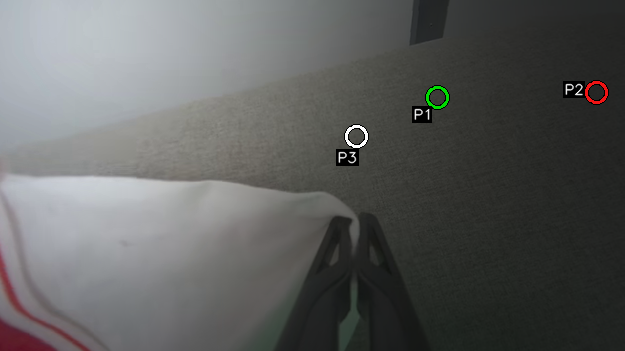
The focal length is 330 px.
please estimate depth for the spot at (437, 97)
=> 0.236 m or so.
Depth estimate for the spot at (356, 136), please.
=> It's about 0.229 m away.
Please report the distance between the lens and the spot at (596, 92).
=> That's 0.216 m.
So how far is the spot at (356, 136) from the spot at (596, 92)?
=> ~0.178 m
